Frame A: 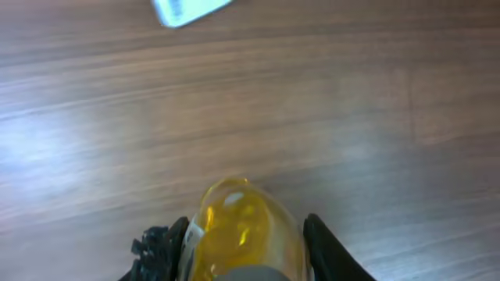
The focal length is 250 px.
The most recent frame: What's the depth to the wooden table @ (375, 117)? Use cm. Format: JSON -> {"estimate_cm": 30.6}
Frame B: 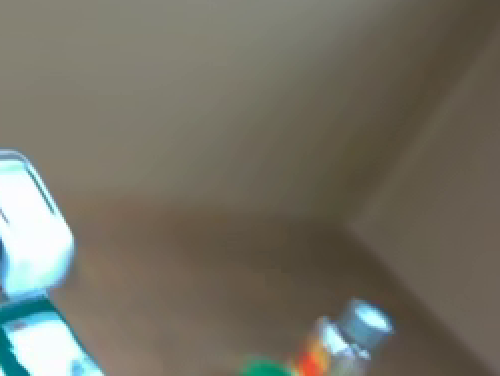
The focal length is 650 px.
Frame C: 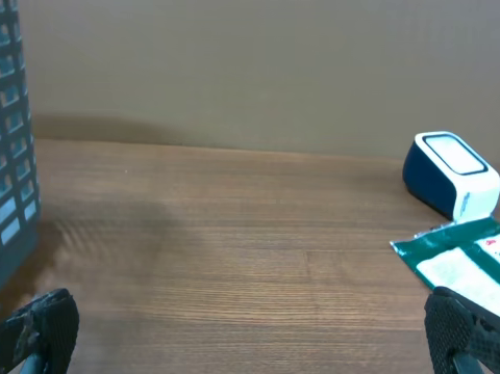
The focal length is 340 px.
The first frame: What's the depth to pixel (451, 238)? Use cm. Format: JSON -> {"estimate_cm": 31.7}
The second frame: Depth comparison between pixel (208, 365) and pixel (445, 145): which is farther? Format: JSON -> {"estimate": "pixel (445, 145)"}
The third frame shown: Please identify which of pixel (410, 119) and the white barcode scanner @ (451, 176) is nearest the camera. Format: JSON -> {"estimate": "white barcode scanner @ (451, 176)"}
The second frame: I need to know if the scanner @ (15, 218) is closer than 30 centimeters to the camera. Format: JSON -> {"estimate": false}
